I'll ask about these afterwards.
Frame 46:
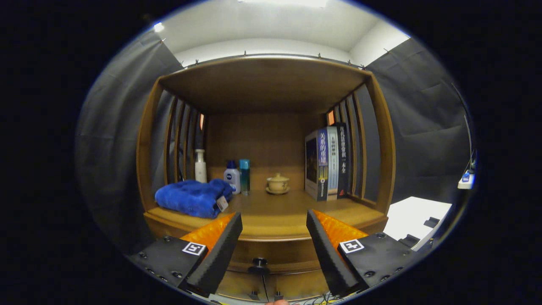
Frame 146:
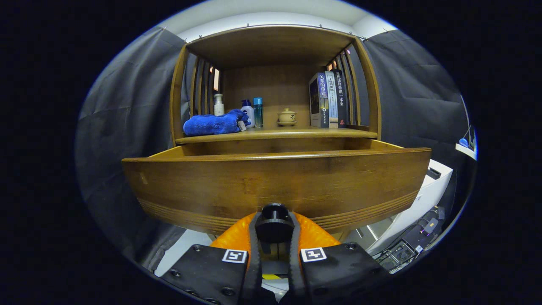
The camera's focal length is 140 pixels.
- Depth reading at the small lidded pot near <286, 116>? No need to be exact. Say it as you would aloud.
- Five hundred forty-nine millimetres
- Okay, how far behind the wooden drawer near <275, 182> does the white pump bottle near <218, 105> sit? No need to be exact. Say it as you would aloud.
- Three hundred seventy-four millimetres
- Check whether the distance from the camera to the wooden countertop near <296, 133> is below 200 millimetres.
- Nope
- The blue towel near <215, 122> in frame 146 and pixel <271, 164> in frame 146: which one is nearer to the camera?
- Pixel <271, 164> in frame 146
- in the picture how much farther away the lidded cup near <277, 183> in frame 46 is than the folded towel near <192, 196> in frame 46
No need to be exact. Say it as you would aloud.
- Two hundred twenty-two millimetres
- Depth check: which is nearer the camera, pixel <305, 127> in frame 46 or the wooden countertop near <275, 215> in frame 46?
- The wooden countertop near <275, 215> in frame 46
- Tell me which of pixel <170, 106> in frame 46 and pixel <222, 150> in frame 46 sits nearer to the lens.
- Pixel <222, 150> in frame 46
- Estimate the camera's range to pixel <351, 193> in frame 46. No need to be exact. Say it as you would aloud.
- Three hundred seventy-two millimetres
